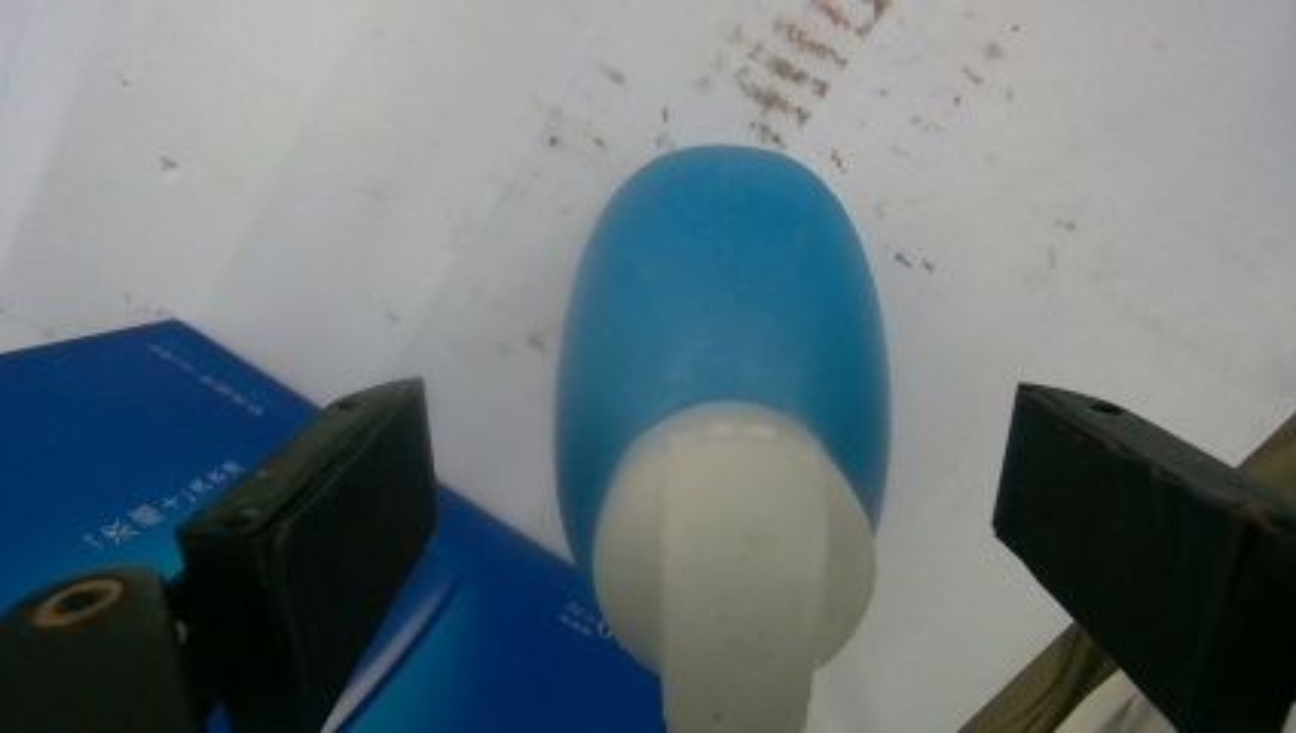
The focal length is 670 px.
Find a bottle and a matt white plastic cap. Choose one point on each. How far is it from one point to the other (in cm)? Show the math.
Bottle: pixel (722, 429), depth ≈ 7.8 cm
Matt white plastic cap: pixel (735, 532), depth ≈ 7.0 cm
Offset across the image ≈ 1.0 cm
Depth offset = 7.8 - 7.0 = 0.8 cm
Total distance = sqrt(offset across the image^2 + depth offset^2) = sqrt(1.0^2 + 0.8^2) = 1.3 cm
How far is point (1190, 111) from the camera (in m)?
0.23
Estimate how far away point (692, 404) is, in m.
0.08
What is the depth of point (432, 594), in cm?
22.4
